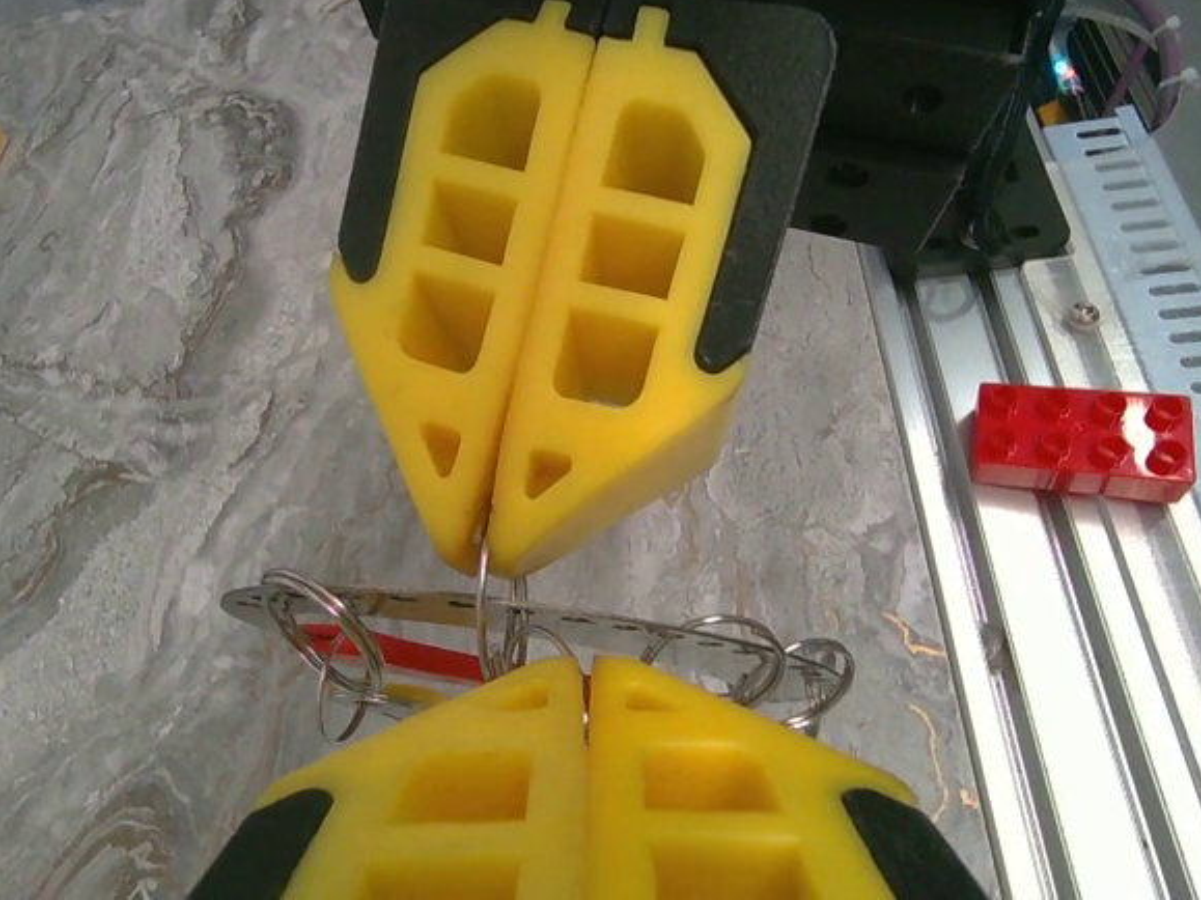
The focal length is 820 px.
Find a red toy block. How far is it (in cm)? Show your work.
Location: (1075, 442)
Endpoints: (1081, 495), (1089, 391)
Span in pixels = √((1089 − 1081)² + (495 − 391)²) = 104 px
True span ≈ 3.6 cm
Distance from the camera = focal length × true span ÷ span in pixels = 820 × 3.6 ÷ 104 = 28.4 cm
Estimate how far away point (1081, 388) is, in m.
0.301
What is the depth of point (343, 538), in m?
0.335
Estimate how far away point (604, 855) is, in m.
0.056
